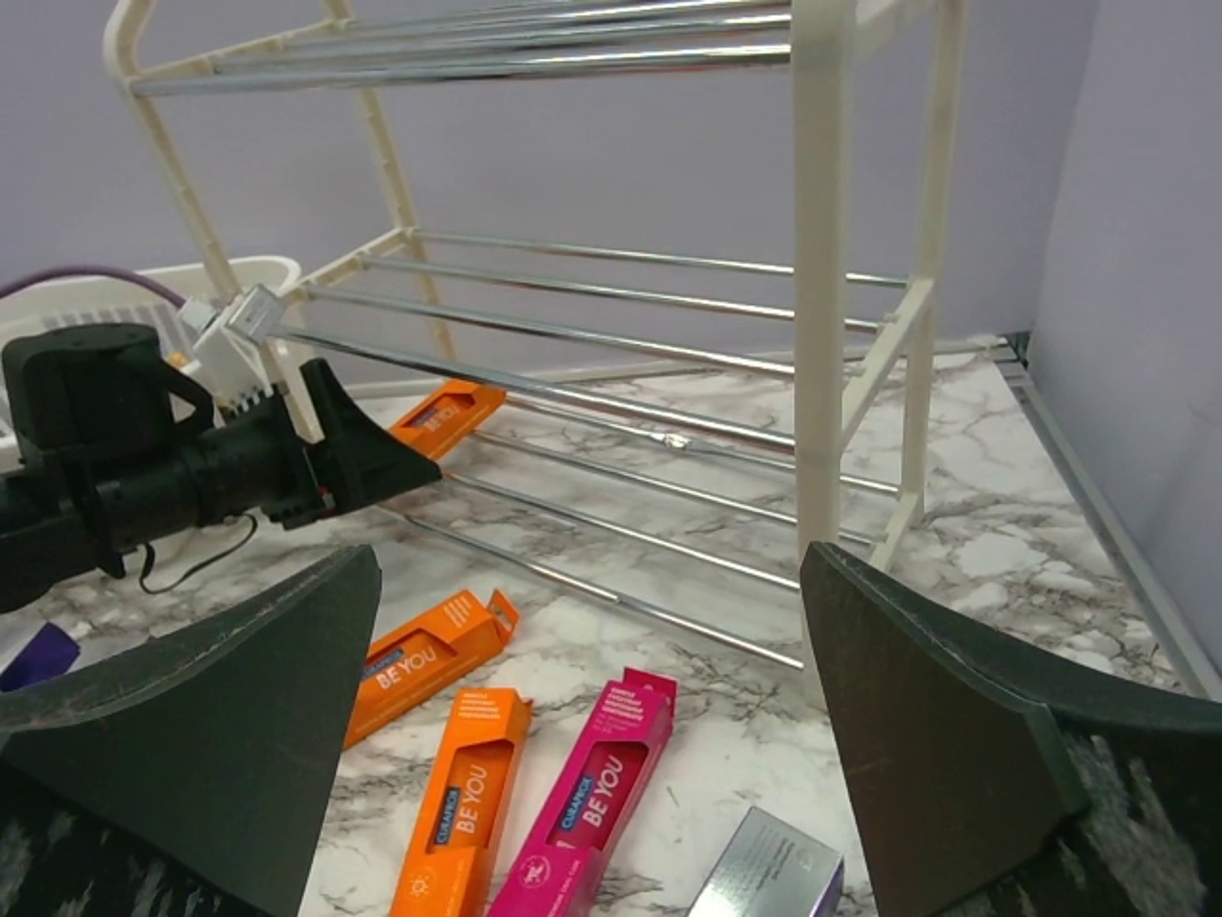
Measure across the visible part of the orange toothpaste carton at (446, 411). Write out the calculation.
Physical size ≈ 4.8 cm
Endpoints: (433, 394), (465, 434)
Apparent size = √((465 − 433)² + (434 − 394)²) = 51 px
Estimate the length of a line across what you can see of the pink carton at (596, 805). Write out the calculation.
Physical size ≈ 4.3 cm
Endpoints: (556, 785), (627, 822)
Apparent size = √((627 − 556)² + (822 − 785)²) = 80 px
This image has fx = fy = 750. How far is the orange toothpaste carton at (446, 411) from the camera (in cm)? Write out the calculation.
Depth = focal length × physical size ÷ apparent size = 750 × 4.8 ÷ 51 = 70.6 cm
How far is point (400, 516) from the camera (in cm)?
64.6
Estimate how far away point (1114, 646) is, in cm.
45.0
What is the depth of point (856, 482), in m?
0.579
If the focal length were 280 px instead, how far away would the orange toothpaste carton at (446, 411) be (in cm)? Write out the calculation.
Depth = focal length × physical size ÷ apparent size = 280 × 4.8 ÷ 51 = 26.4 cm
